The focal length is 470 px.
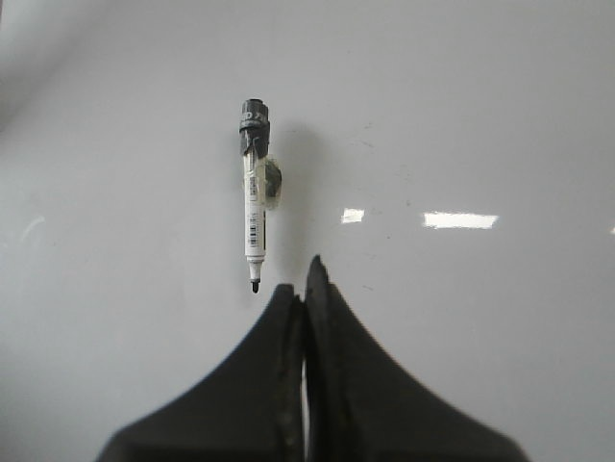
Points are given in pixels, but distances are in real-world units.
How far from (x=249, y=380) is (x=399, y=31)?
34.7 cm

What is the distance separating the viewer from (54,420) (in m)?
0.344

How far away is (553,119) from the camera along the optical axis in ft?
1.177

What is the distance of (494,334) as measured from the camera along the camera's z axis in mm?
343

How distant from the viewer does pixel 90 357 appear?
0.347m

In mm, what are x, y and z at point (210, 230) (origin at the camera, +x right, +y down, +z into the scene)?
(-73, 16, 353)

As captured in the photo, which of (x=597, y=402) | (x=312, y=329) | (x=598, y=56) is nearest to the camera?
(x=312, y=329)

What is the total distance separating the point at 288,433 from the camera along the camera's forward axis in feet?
0.201

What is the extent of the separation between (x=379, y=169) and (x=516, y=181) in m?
0.102

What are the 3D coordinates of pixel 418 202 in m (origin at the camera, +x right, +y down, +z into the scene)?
(0.083, -0.005, 0.354)

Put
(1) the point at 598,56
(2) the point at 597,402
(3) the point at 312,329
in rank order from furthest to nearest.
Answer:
1. (1) the point at 598,56
2. (2) the point at 597,402
3. (3) the point at 312,329

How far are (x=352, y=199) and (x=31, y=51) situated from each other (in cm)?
27.2

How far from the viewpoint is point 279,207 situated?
1.164 feet

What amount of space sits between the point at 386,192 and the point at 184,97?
171 mm

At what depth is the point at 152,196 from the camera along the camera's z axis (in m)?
0.356

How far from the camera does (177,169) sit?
1.172ft

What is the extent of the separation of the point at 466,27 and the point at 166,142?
0.811 feet

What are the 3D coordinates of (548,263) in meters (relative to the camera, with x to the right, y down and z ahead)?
(0.175, 0.039, 0.347)

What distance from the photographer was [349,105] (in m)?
0.362

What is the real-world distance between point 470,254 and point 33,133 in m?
0.341

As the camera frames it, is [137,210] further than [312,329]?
Yes

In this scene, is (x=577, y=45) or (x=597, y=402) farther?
(x=577, y=45)
